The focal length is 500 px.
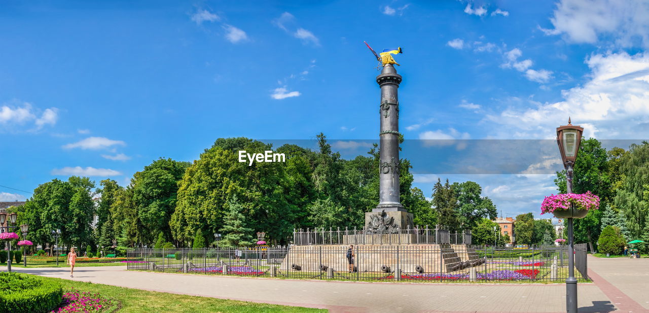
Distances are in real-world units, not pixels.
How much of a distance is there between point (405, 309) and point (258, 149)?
146ft

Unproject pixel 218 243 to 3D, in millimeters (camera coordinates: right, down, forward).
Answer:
(-10343, 8533, 49281)

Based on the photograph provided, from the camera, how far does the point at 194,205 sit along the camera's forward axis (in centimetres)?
5141

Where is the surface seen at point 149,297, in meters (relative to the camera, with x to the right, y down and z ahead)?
(-5.83, 4.67, 16.75)

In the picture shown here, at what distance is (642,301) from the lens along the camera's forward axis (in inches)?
593

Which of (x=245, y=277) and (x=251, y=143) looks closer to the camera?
(x=245, y=277)

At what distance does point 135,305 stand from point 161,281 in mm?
9558

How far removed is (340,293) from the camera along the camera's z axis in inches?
699

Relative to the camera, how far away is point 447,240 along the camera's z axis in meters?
32.8

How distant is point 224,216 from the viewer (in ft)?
167

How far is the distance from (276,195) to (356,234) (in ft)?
69.5

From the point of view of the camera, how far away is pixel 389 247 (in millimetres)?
27922

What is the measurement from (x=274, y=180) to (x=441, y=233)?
25708mm

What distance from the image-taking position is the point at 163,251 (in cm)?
3183

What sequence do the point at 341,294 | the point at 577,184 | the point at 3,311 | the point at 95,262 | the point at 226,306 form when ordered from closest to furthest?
1. the point at 3,311
2. the point at 226,306
3. the point at 341,294
4. the point at 95,262
5. the point at 577,184

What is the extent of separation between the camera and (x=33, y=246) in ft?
240

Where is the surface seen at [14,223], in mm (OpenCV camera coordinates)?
(-19217, 4148, 31219)

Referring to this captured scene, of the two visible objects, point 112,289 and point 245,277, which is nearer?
point 112,289

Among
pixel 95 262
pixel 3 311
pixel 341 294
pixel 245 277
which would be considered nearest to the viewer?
pixel 3 311

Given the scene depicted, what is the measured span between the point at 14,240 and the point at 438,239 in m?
49.3

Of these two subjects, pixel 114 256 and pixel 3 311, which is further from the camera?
pixel 114 256

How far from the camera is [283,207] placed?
174 ft

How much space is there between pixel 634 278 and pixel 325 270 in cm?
1448
